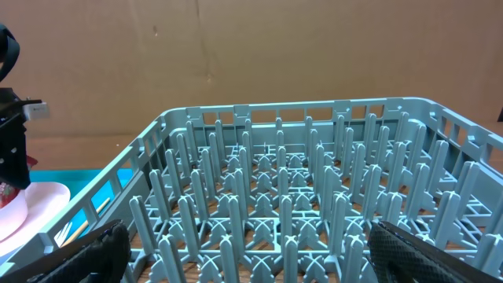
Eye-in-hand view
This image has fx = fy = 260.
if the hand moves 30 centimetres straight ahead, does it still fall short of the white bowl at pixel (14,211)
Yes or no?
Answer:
No.
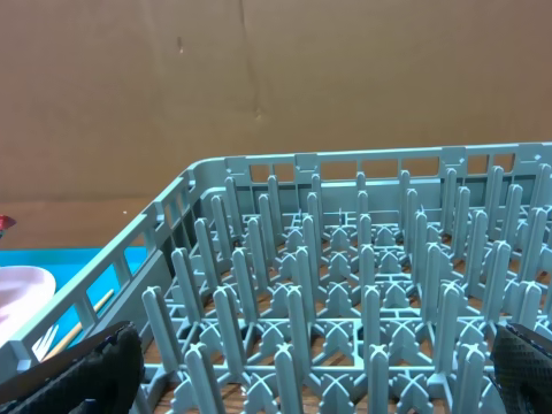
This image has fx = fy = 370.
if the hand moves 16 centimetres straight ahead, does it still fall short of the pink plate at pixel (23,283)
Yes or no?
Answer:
Yes.
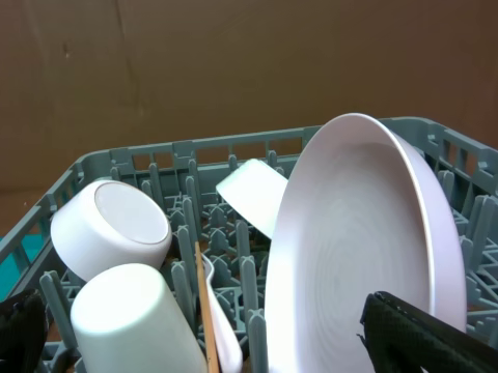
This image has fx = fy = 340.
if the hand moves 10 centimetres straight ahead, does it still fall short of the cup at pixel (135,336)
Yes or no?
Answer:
No.
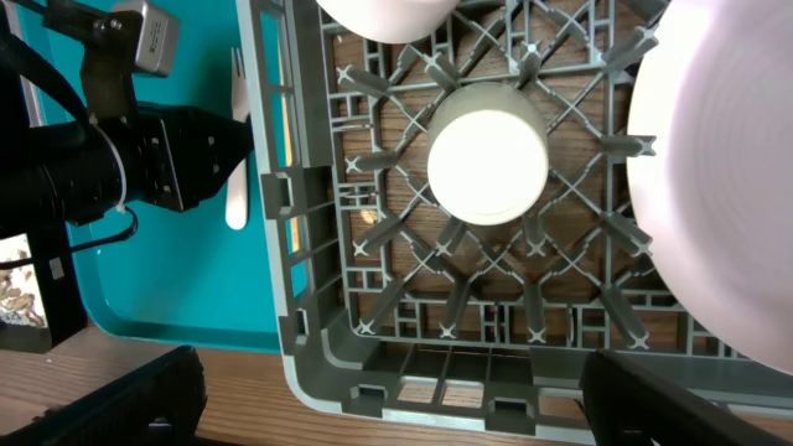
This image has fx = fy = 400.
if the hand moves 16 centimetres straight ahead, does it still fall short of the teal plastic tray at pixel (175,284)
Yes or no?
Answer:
Yes.
